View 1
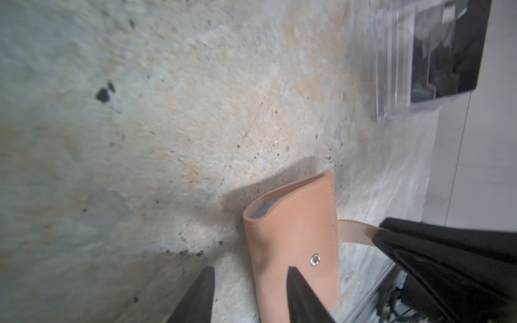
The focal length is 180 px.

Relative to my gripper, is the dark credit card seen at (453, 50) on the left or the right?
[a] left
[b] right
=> b
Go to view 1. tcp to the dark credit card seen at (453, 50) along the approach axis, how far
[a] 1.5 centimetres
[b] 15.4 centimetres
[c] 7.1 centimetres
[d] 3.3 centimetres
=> b
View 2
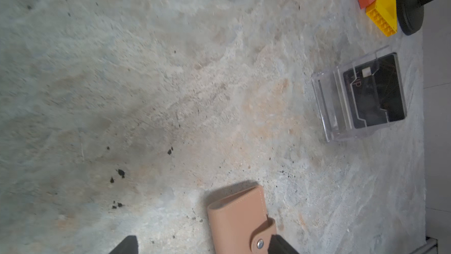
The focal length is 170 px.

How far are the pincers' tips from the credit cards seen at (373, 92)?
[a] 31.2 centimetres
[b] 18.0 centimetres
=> a
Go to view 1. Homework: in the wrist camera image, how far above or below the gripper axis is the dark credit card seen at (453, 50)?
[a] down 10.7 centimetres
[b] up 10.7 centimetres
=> b
